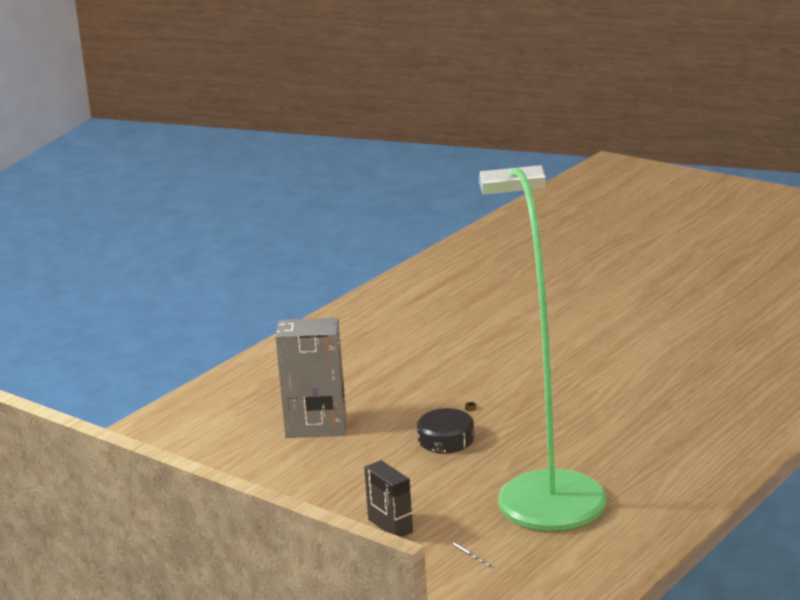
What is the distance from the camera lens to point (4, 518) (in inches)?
85.57

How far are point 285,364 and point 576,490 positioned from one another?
1.577 feet

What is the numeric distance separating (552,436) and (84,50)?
4.219 m

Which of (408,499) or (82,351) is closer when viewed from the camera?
(408,499)

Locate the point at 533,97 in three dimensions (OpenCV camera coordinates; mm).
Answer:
(435, -659, 5613)

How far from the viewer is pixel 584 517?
2.337 meters

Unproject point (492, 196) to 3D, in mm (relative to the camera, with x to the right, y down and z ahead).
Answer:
(287, -321, 5346)

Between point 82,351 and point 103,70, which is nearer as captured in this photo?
point 82,351

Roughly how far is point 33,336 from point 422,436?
2284mm

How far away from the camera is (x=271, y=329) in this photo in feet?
14.932

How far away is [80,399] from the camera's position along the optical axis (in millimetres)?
4244

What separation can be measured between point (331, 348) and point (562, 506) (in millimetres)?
433

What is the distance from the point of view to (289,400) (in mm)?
2593

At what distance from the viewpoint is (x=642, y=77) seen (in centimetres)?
544.3

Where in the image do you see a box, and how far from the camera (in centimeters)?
[311, 377], 257.7 centimeters

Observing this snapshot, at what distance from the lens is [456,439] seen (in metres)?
2.538

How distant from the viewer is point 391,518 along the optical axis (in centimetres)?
233.3

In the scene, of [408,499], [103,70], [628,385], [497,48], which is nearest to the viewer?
[408,499]
